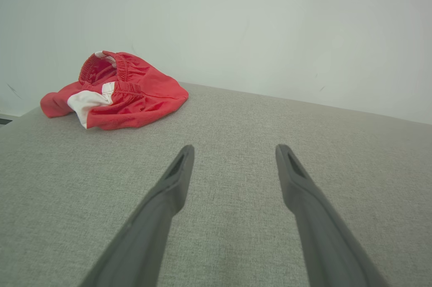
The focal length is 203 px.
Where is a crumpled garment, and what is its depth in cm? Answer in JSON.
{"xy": [127, 97], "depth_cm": 28.0}
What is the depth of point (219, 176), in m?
0.228
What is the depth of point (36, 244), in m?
0.155
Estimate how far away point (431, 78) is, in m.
0.598
